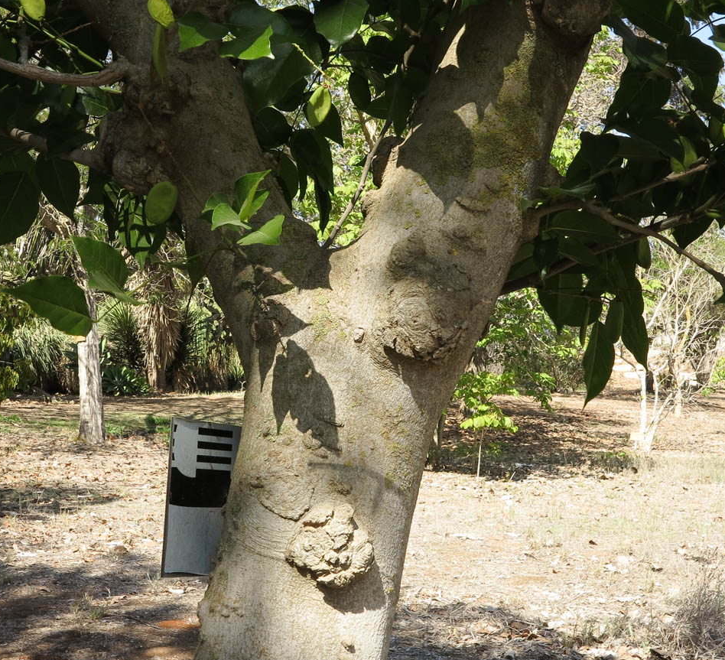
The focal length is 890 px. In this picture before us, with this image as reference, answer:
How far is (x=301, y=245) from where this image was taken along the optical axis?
127 centimetres

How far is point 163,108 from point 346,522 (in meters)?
0.63

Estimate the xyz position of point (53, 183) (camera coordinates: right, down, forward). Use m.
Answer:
(-0.54, -0.26, 1.56)

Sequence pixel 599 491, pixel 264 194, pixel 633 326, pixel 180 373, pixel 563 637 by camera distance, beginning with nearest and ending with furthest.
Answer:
pixel 264 194, pixel 633 326, pixel 563 637, pixel 599 491, pixel 180 373

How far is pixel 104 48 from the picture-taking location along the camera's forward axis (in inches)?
66.2

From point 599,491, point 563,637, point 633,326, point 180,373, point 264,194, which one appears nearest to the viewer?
point 264,194

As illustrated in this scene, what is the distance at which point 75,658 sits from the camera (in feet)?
13.2

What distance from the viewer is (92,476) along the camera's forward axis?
946 centimetres

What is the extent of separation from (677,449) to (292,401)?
14202 millimetres

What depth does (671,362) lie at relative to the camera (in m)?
13.1

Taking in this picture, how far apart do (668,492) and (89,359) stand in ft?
23.7

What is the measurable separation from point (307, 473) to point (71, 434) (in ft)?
38.9

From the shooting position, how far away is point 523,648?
4.58 meters

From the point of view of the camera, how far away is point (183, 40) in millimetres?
1055

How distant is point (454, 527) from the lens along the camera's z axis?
7.64m

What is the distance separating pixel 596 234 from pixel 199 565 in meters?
0.81

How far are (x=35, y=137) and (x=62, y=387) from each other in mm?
17330

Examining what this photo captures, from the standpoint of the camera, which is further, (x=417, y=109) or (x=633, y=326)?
(x=633, y=326)

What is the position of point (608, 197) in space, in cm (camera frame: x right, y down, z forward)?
(40, -22, 148)

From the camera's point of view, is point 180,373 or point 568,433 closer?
point 568,433

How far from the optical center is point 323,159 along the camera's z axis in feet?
5.38

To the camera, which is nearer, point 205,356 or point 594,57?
point 594,57

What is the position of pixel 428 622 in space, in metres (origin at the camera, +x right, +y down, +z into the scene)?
(0.37, 1.63, 4.93)
